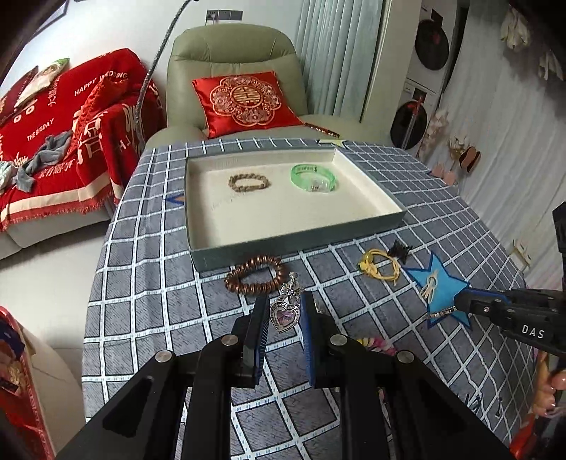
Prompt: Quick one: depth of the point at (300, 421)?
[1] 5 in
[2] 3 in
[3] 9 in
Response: 1

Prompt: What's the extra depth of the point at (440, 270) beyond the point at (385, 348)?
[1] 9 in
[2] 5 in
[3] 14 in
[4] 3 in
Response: 4

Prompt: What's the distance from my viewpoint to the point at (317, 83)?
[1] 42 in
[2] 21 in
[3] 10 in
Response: 1

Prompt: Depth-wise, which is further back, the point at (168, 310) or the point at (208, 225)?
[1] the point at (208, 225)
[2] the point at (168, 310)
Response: 1

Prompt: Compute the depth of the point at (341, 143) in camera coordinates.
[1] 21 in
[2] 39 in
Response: 1

